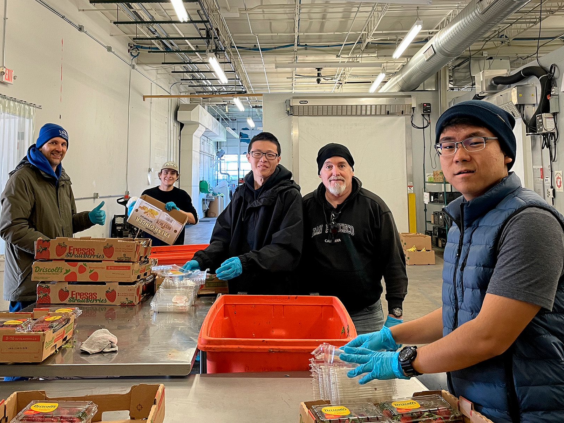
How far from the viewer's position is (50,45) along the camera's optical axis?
5.07 metres

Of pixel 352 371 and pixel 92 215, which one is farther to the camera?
pixel 92 215

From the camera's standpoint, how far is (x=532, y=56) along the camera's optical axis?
861 centimetres

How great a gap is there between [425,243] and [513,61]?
201 inches

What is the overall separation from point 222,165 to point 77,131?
38.4ft

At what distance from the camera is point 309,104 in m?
5.45

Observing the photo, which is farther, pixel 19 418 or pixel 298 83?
pixel 298 83

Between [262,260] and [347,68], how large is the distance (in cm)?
865

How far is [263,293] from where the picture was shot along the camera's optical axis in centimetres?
215

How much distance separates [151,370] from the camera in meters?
1.31

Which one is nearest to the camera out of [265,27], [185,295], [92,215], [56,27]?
[185,295]

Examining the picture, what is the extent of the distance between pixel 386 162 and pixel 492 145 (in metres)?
4.78

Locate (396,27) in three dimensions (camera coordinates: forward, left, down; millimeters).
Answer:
(7665, -2315, -3706)

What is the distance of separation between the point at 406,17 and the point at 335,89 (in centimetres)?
480

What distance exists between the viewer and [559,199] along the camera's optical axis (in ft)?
16.0

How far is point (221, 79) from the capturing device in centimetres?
740

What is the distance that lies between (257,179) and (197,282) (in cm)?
70

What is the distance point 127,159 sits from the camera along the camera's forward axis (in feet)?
25.4

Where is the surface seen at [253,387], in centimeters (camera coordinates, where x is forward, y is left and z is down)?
(125, 9, 58)

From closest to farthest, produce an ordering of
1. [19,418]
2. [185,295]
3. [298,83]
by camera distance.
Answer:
1. [19,418]
2. [185,295]
3. [298,83]

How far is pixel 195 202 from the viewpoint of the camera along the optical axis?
11.6 m

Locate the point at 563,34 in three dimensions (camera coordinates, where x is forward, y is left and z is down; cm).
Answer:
(740, -542, -341)

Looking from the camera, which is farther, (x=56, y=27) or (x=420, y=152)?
(x=420, y=152)
